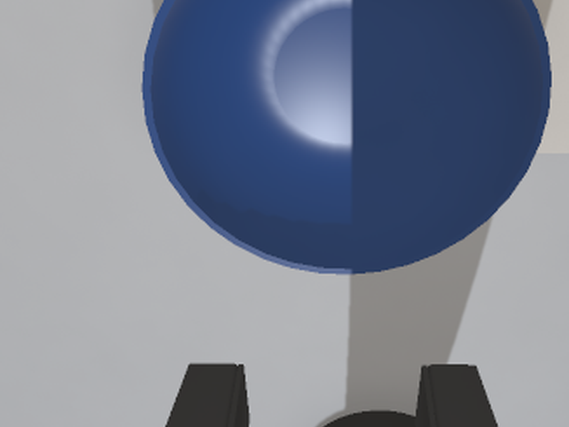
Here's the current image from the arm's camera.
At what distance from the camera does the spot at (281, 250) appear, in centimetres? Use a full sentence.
From where the picture was taken, the spot at (281, 250) is about 26.7 cm away.

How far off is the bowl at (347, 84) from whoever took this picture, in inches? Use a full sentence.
The range from the camera to the bowl at (347, 84) is 10.1 in.

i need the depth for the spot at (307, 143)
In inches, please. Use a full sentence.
The z-distance from the camera to the spot at (307, 143) is 10.8 in.

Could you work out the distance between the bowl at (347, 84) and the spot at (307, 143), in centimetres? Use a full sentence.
A straight line from the bowl at (347, 84) to the spot at (307, 143) would be 3.2 cm long.

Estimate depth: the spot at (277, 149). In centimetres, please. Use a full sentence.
The distance from the camera to the spot at (277, 149) is 27.4 cm.

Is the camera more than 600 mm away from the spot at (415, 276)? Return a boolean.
false

